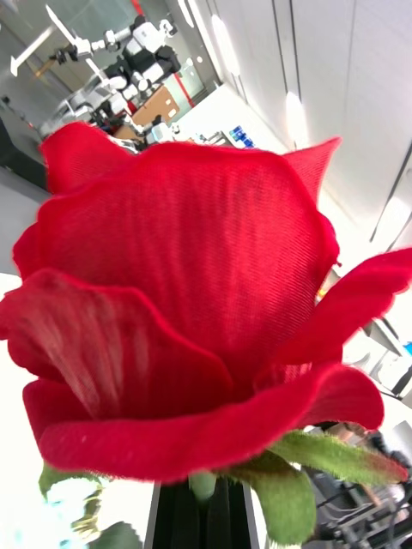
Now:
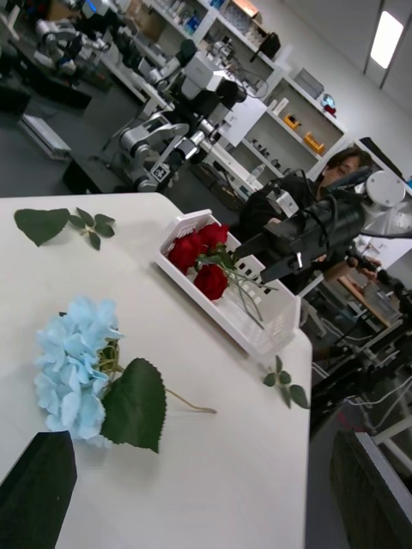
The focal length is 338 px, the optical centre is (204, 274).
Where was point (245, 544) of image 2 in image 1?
out of view
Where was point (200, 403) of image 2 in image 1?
out of view
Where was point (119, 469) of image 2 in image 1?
out of view
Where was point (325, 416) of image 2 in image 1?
out of view
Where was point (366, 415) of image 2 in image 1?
out of view
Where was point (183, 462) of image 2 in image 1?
out of view
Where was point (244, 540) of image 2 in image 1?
out of view
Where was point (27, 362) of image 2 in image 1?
out of view
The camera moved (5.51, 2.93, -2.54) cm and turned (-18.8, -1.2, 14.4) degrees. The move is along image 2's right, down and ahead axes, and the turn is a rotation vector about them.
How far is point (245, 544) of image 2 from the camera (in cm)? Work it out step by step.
Match in image 1: out of view, so can't triangulate
Depth by eye ≈ 42.0 cm
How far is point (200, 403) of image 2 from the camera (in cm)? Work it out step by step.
Match in image 1: out of view, so can't triangulate
Depth by eye ≈ 54.8 cm
